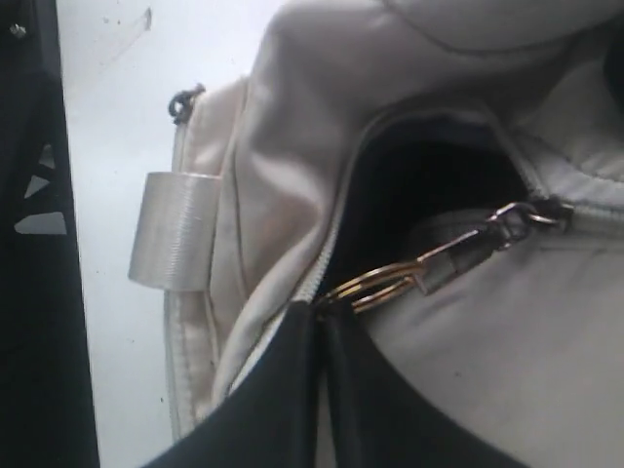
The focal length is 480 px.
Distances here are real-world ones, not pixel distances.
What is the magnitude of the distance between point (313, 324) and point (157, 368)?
0.701 ft

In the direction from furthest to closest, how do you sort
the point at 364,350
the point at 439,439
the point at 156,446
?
the point at 156,446
the point at 364,350
the point at 439,439

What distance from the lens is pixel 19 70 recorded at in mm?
316

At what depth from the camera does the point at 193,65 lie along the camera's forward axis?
0.301 meters

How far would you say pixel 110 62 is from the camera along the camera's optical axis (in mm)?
315

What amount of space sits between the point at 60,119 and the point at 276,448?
322mm

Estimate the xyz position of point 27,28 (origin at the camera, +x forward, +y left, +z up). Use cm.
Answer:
(31.1, 18.2, 11.9)

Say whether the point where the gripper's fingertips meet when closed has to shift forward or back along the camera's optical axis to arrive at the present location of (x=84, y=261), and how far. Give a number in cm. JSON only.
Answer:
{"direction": "forward", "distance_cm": 18.4}

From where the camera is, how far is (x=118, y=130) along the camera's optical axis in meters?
0.308

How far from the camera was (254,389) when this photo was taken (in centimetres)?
8.0

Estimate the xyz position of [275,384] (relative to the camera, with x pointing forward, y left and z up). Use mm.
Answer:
(81, 6, -29)

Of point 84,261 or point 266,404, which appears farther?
point 84,261

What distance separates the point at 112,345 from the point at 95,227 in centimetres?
7.4

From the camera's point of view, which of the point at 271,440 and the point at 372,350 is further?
the point at 372,350

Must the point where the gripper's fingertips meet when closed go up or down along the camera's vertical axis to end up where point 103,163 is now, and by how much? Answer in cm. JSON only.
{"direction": "up", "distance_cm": 6.6}

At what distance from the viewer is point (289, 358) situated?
0.295ft

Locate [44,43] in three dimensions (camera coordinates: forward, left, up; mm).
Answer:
(313, 172, 110)

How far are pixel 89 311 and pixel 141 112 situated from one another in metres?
0.128

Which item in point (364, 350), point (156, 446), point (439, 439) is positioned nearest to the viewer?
point (439, 439)

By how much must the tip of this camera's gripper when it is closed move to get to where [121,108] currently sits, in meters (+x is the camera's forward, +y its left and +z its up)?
(0.189, 0.123, 0.101)

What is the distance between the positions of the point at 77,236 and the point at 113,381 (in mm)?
93

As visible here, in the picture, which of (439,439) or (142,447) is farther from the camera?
(142,447)

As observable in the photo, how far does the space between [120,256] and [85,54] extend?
137 mm

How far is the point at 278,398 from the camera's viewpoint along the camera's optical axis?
0.077 m

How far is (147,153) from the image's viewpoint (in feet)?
0.991

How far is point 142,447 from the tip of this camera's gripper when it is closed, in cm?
21.6

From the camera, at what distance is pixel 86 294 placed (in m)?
0.300
